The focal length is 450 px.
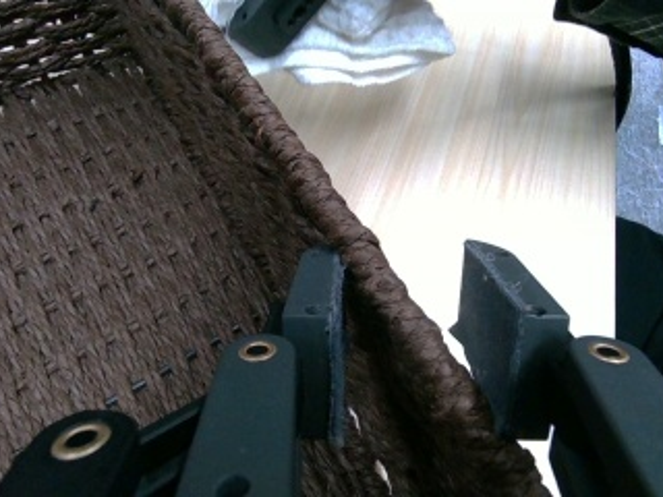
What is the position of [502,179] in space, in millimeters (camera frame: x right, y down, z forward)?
(104, -42, 265)

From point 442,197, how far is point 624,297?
0.587 ft

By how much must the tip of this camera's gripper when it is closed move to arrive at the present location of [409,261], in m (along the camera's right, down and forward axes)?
(0.023, -0.001, 0.120)

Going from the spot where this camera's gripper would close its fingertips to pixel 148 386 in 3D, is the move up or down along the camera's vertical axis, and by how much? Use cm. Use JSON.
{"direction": "down", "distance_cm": 5.0}

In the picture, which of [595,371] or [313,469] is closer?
[595,371]

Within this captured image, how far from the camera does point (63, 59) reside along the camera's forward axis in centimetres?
25.7

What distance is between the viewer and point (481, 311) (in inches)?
3.51

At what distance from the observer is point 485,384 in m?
0.085

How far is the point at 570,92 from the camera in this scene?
311mm

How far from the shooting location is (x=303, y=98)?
0.966ft

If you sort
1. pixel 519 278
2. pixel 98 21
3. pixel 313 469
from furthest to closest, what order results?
pixel 98 21 > pixel 313 469 > pixel 519 278

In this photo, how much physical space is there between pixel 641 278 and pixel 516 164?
15.2 cm

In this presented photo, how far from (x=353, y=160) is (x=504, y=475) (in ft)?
0.705

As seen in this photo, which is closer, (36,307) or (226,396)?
(226,396)

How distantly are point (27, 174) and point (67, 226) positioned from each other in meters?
0.038

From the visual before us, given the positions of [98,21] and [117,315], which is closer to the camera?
[117,315]

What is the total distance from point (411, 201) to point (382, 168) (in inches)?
1.12

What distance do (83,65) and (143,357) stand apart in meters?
0.176

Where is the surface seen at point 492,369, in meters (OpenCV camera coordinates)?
(0.030, 0.023, 0.082)

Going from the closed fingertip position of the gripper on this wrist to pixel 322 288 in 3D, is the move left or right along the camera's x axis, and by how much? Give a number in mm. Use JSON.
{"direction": "left", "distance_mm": 20}

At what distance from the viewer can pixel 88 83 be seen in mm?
262

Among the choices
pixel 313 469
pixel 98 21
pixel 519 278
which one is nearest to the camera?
pixel 519 278

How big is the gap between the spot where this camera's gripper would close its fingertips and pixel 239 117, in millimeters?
73

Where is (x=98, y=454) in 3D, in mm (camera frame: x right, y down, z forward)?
(-27, 24, 55)

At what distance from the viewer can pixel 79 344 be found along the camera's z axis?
0.198 meters

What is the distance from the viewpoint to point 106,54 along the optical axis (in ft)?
0.874

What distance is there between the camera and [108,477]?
52mm
